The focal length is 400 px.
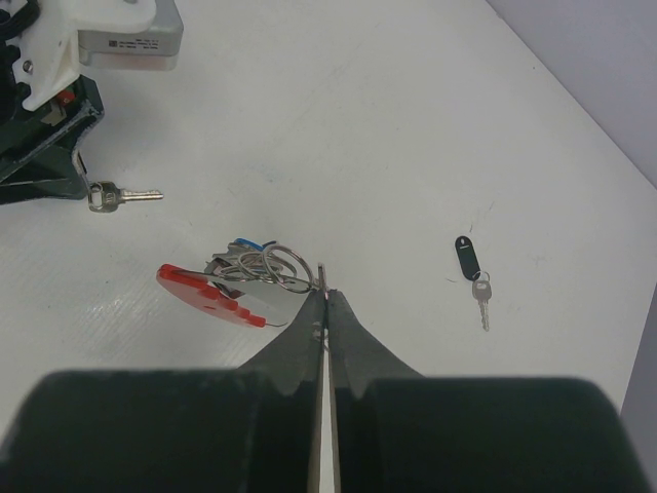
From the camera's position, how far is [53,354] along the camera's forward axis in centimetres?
27.0

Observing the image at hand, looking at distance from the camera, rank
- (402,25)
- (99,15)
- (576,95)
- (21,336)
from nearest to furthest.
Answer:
(99,15) < (21,336) < (402,25) < (576,95)

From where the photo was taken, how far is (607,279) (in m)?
0.505

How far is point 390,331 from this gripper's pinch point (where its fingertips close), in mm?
237

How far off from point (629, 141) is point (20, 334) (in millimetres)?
728

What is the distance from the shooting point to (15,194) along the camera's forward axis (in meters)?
0.238

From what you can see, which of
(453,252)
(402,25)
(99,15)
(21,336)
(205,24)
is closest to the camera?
(99,15)

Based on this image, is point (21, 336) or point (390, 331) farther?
point (390, 331)

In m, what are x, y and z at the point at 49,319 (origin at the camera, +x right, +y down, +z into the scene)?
(-0.193, 0.047, 0.273)

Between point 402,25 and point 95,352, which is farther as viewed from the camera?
point 402,25

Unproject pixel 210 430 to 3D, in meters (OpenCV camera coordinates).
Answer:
(-0.009, 0.014, 0.030)

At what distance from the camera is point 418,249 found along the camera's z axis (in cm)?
40.1

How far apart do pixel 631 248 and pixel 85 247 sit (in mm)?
639

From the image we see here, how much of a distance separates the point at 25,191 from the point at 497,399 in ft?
0.954

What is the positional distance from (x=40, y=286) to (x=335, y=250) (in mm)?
226

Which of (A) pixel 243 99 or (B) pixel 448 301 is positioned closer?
(A) pixel 243 99

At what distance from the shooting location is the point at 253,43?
373 millimetres

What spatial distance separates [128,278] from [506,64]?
0.505 m

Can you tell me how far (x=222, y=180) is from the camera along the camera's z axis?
1.107ft

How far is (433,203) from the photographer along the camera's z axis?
419mm

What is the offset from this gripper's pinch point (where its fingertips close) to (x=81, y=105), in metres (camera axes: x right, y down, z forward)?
(-0.115, -0.086, 0.037)

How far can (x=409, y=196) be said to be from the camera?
409 millimetres

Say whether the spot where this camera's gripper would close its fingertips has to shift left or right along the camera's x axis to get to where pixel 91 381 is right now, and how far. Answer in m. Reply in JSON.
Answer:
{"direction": "left", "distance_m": 0.018}

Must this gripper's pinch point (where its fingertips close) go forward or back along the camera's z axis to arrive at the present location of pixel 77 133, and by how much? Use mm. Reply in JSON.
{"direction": "forward", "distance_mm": 55}

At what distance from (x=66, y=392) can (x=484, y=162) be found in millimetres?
485

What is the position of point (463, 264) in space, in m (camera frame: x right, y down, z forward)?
(0.139, 0.013, 0.417)

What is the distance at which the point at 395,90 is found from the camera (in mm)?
429
